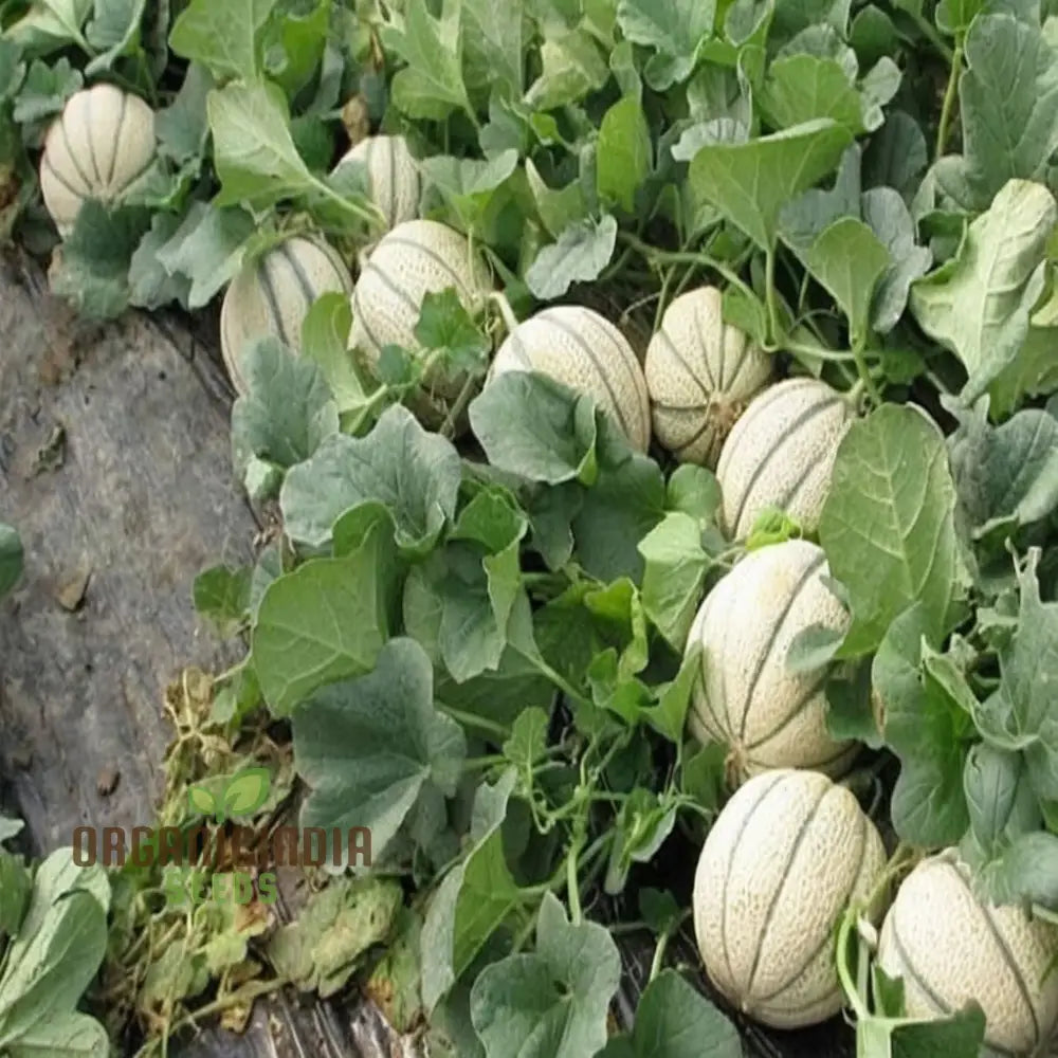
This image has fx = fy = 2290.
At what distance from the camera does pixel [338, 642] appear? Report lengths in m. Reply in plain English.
I'd estimate 1.66 m.
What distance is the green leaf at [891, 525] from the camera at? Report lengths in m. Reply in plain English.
Roughly 1.53 m.
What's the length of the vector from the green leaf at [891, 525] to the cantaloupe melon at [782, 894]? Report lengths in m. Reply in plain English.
Around 0.26 m, point to point.
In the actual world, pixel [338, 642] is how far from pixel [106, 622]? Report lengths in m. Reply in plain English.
They're about 0.46 m apart.
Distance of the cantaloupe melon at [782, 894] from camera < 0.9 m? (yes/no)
no
